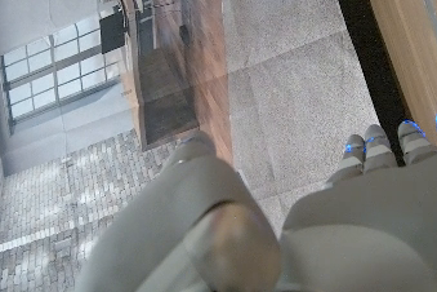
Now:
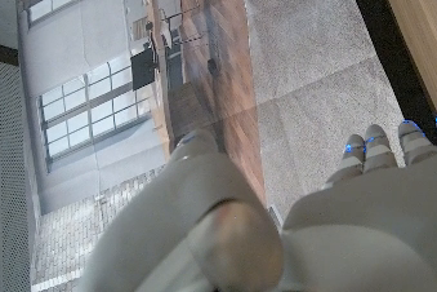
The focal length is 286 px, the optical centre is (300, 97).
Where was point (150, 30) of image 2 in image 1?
out of view
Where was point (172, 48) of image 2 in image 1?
[143, 12]
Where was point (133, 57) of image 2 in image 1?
[102, 19]
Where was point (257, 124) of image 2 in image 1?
[227, 92]
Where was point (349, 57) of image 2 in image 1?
[320, 30]
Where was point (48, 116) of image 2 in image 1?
[10, 77]
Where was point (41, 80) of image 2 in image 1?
[3, 40]
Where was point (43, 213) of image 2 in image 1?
[6, 175]
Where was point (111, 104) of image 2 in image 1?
[78, 66]
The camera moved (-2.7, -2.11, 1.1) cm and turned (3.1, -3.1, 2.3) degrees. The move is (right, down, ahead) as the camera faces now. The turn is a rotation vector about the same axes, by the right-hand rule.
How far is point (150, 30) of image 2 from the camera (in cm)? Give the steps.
In image 1: out of view, so can't triangulate
Depth ≈ 63.4 cm
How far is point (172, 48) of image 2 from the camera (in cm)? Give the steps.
In image 1: (143, 12)
Lens distortion: small, but non-square pixels can throw off triangulation
Depth ≈ 60.9 cm
